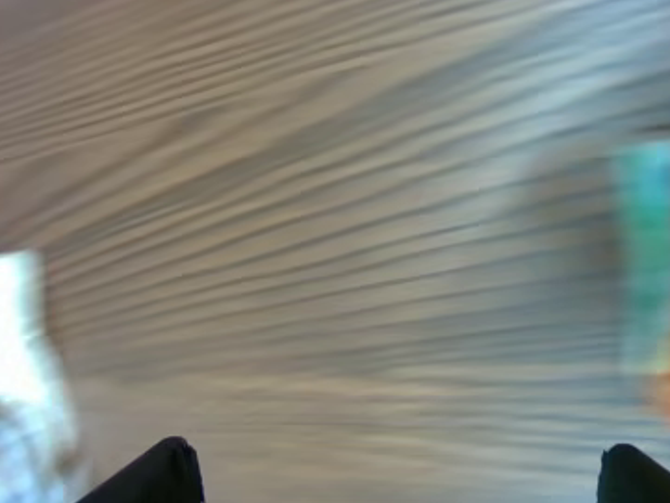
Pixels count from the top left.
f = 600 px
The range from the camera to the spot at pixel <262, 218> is 10.4 in.
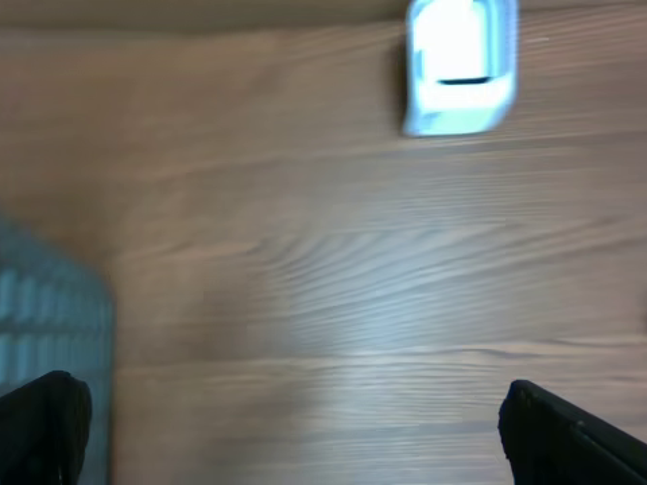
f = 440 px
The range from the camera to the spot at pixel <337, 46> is 20.1 in.
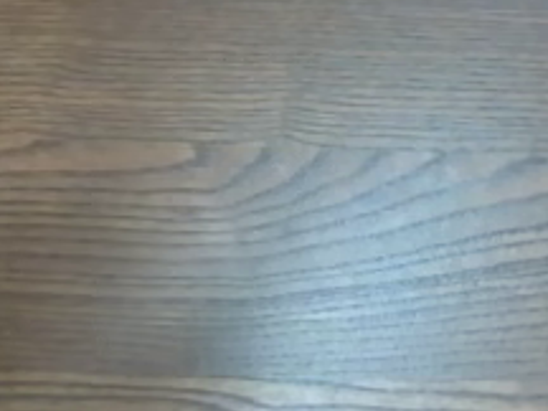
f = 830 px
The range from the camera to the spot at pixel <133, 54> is 17.4 in.
